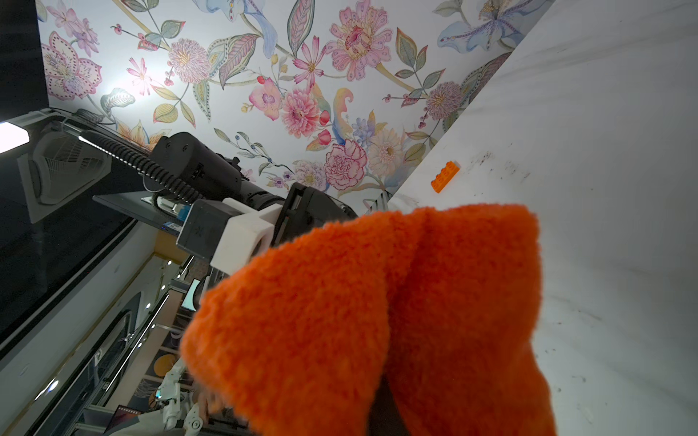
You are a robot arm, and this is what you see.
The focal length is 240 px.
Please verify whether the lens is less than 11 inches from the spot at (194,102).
no
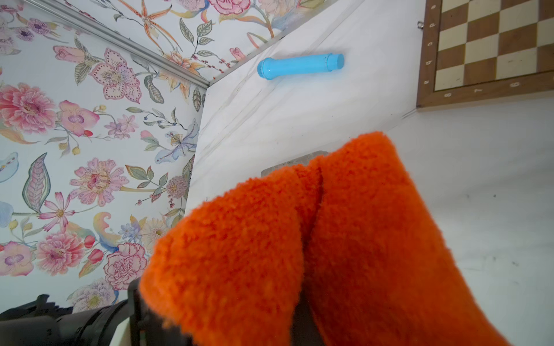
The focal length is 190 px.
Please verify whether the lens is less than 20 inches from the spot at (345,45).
yes
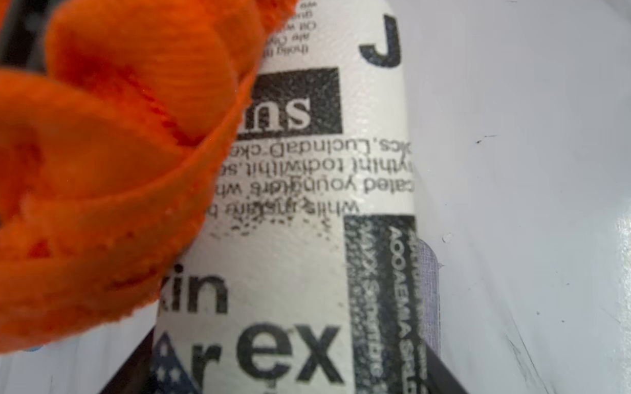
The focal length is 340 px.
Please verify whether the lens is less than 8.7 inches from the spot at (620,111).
no
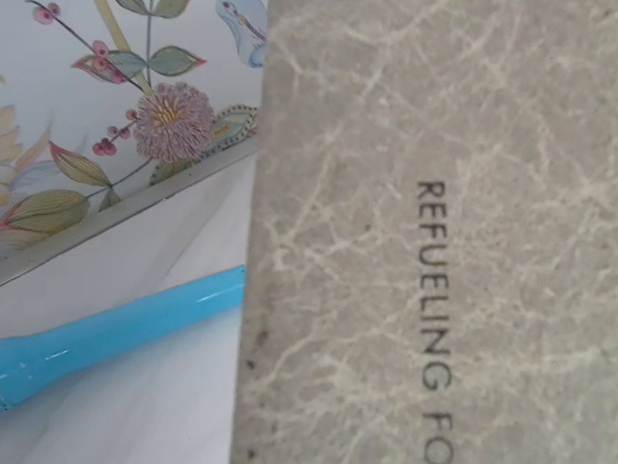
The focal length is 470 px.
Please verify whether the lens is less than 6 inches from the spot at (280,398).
yes
